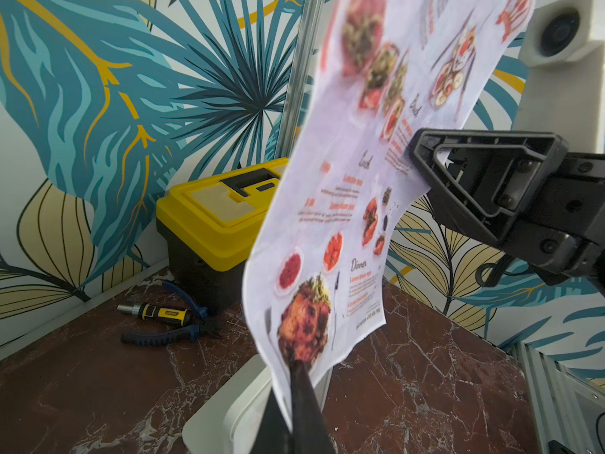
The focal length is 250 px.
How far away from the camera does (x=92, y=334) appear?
1.227 ft

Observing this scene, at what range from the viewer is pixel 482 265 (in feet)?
1.890

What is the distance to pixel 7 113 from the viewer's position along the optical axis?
0.258 metres

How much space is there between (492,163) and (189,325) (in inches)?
16.96

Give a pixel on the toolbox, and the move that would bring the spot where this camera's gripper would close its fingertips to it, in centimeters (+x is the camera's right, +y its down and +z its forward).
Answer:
(214, 212), offset (-13.3, -7.1, 29.4)

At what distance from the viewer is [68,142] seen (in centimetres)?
31.4

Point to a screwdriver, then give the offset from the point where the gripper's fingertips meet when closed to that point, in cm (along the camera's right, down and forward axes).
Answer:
(156, 312), offset (-23.5, 8.1, 31.0)

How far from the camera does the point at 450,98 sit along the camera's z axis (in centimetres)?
15.4

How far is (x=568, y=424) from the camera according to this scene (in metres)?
0.494

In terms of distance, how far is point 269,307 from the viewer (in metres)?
0.075

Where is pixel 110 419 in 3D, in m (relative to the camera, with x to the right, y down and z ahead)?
(-0.243, 0.227, 0.309)

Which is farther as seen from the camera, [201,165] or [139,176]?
[201,165]

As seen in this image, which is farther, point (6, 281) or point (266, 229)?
point (6, 281)

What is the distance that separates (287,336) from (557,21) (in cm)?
22.4

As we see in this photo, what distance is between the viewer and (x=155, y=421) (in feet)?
1.052

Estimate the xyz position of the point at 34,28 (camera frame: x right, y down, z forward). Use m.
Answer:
(-0.280, -0.194, 0.250)

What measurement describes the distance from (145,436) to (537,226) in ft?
1.442

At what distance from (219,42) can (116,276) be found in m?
0.445

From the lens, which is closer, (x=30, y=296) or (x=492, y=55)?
(x=492, y=55)
